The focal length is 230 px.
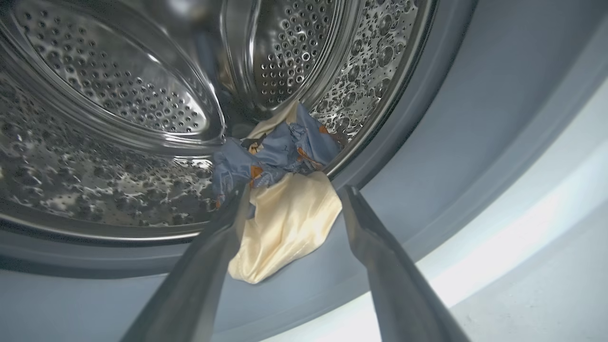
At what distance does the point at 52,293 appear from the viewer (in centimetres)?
13.8

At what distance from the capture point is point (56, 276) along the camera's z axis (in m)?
0.143

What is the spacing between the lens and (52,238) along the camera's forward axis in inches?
5.86

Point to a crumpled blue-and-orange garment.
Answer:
(280, 151)

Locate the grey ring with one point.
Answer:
(451,118)

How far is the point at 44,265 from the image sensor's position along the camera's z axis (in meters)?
0.141

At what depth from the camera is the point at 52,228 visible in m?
0.153

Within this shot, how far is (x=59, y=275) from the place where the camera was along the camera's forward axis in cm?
14.5
